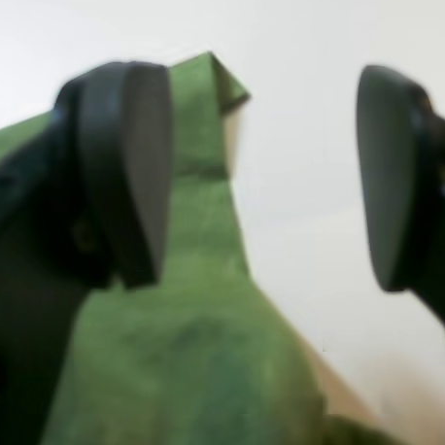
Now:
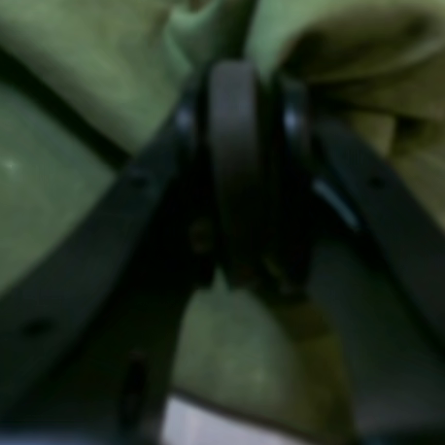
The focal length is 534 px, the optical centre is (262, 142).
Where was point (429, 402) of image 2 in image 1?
on the gripper
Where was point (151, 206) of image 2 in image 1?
on the gripper
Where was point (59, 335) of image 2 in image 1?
on the gripper
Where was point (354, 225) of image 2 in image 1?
on the gripper
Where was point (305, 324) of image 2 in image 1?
out of view
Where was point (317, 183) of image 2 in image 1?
on the gripper
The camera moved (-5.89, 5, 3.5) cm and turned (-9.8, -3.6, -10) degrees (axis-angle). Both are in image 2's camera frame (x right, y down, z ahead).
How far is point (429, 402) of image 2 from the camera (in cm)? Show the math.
Match in image 1: it moves with the camera, so can't triangulate
Depth by eye ~ 5.9 cm
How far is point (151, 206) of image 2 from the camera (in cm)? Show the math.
Match in image 1: it moves with the camera, so can't triangulate
Depth by eye ~ 7.8 cm
